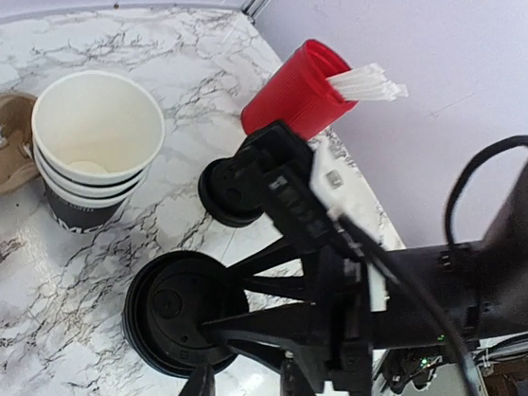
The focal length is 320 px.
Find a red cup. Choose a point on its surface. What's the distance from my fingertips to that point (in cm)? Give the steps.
Where the fingertips would meet: at (247, 375), depth ≈ 9.3 cm
Red cup: at (298, 96), depth ≈ 38.1 cm
Ahead = object depth - fingertip depth = 38.1 - 9.3 = 28.8 cm
Right of the fingertips ≈ 6.7 cm
Down from the fingertips ≈ -19.4 cm
Total distance = √(ahead² + right² + down²) = √(28.8² + 6.7² + (-19.4)²) = 35.4 cm
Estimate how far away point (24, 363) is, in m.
0.209
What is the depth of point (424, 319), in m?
0.133
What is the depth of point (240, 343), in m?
0.182
